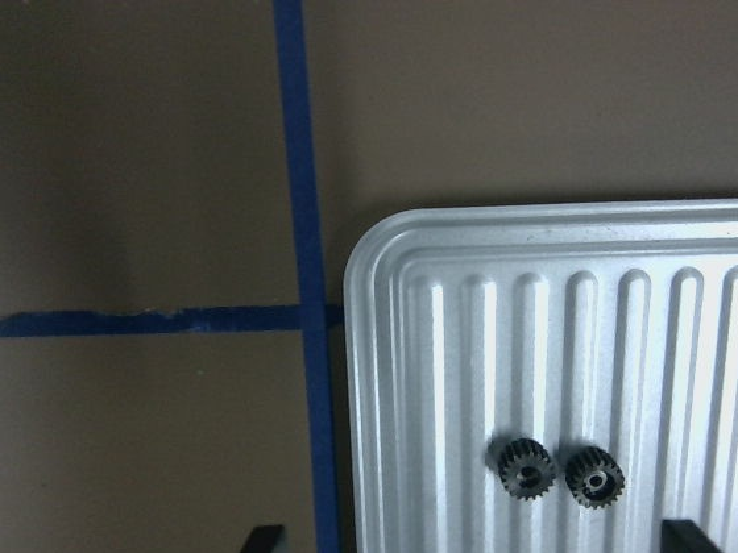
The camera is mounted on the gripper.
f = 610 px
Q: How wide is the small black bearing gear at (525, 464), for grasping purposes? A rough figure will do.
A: 0.02 m
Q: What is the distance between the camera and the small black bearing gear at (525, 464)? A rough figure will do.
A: 0.24 m
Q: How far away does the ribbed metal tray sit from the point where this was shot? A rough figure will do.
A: 0.25 m
